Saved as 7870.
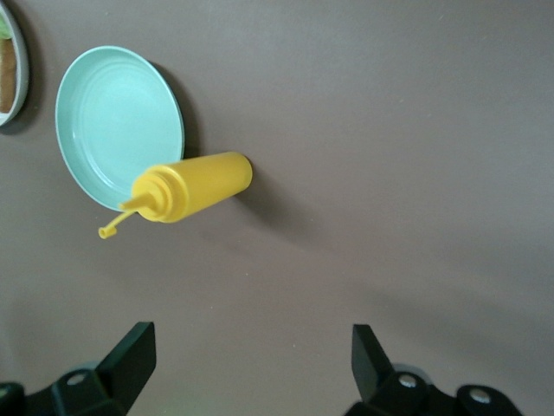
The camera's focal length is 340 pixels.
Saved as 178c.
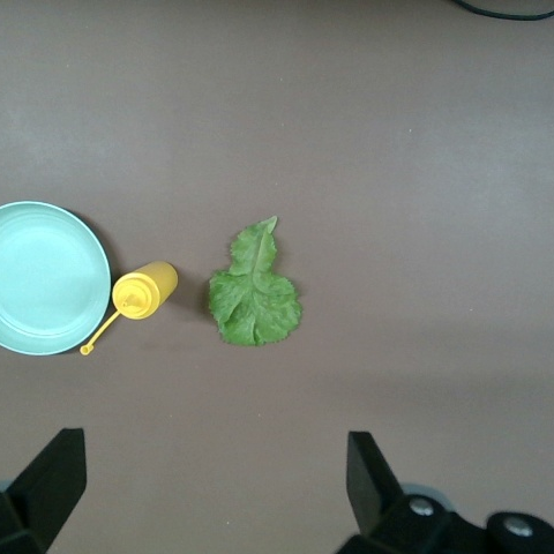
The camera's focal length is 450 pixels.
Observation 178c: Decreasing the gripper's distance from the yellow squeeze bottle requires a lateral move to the left.
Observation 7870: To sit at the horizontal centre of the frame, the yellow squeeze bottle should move right.
